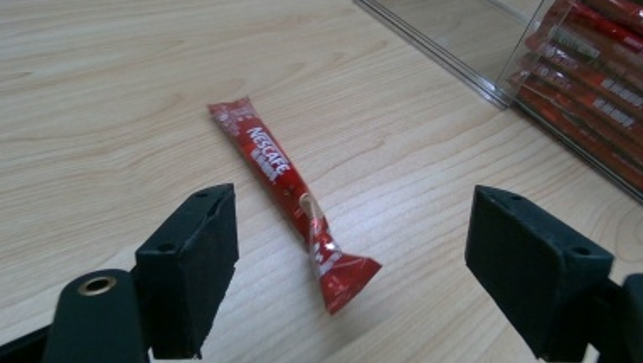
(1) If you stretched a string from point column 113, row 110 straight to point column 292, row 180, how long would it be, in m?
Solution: Around 0.12 metres.
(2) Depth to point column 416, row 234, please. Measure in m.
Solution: Close to 0.18 metres.
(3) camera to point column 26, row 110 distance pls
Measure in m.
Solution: Around 0.20 metres.
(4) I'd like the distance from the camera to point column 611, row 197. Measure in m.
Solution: It's about 0.22 metres away.
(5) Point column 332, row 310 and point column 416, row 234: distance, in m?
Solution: Roughly 0.07 metres.
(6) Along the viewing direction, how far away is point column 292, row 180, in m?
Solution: The depth is 0.18 metres.
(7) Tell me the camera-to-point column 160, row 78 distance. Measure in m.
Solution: About 0.24 metres.
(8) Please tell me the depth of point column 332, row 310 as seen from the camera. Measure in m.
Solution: Point column 332, row 310 sits about 0.14 metres away.
